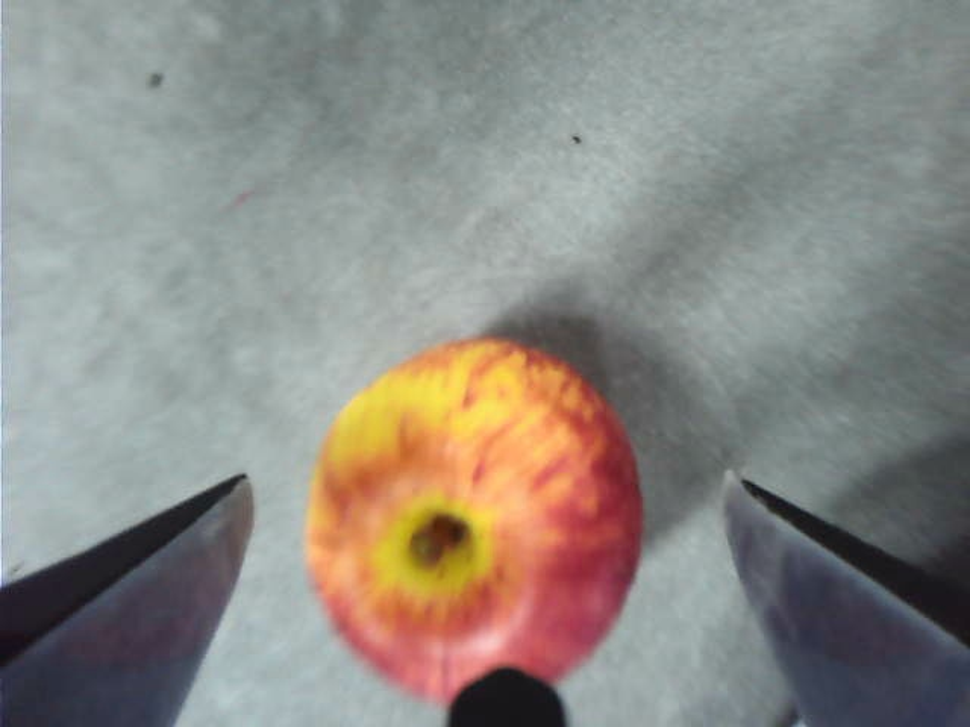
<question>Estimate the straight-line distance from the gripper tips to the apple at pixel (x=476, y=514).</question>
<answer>0.4 in.</answer>
